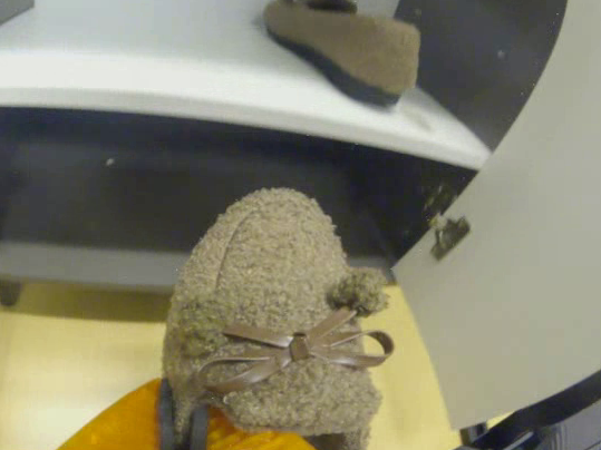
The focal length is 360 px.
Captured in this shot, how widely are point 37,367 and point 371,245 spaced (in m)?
0.512

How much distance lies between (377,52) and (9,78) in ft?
0.915

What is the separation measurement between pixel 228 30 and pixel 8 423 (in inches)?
24.94

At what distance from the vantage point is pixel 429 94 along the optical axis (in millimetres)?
419

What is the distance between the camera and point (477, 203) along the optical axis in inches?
14.64

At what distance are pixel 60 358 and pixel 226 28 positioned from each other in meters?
0.540

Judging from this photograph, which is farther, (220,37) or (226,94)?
(220,37)

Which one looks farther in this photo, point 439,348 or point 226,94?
point 439,348

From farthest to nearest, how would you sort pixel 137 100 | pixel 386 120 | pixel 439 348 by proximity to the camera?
1. pixel 439 348
2. pixel 386 120
3. pixel 137 100

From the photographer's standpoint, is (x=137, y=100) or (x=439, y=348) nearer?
(x=137, y=100)

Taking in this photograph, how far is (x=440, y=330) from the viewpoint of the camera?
41.1cm

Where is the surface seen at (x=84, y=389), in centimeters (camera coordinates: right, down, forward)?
(-26.3, 26.1, 36.4)

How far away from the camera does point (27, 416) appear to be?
29.8 centimetres

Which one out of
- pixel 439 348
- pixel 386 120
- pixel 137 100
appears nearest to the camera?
pixel 137 100

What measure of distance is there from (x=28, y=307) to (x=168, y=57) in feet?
1.477

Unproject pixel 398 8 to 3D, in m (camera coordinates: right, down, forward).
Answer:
(0.177, -0.337, 0.417)

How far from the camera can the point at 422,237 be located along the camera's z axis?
44.8 centimetres

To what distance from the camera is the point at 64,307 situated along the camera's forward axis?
429 millimetres

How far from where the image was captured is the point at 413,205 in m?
0.460

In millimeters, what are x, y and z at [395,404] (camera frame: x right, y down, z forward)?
(190, 333, 521)

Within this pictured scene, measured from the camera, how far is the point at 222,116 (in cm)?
22.8

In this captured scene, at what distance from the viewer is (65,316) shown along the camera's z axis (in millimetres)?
421
